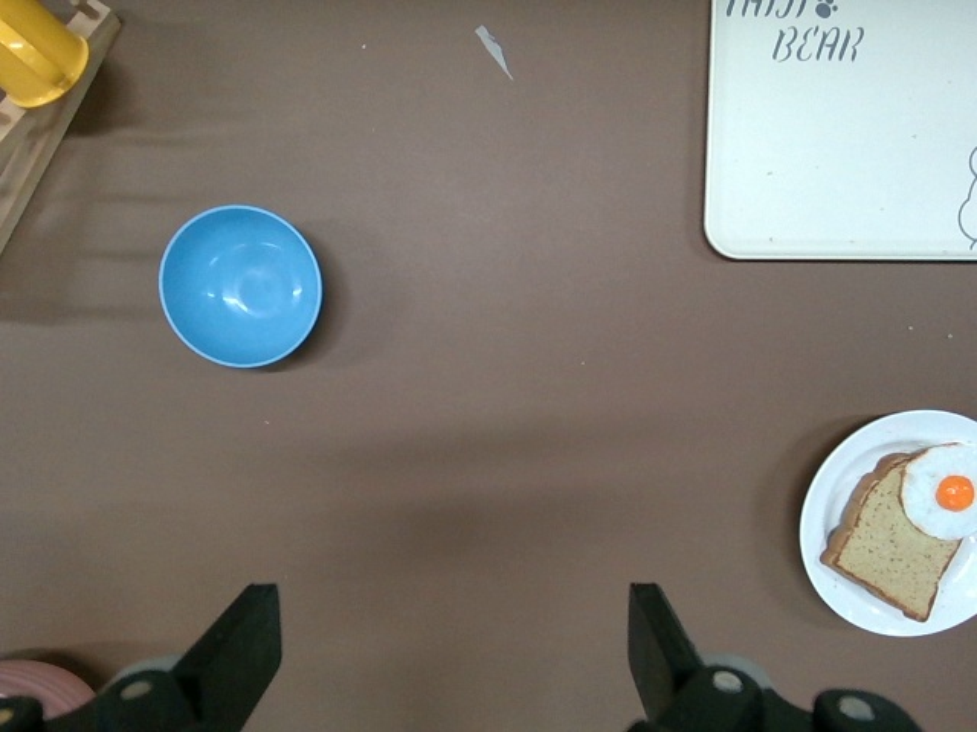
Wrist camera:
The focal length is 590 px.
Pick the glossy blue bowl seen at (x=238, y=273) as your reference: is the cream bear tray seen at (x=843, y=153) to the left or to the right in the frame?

Right

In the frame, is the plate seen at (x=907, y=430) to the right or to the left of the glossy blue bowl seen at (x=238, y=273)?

Right

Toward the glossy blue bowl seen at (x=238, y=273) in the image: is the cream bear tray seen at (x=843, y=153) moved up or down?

Down

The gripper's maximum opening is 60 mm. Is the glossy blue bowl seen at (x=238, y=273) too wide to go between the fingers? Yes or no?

Yes

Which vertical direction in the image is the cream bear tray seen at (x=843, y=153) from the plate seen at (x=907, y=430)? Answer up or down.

Up

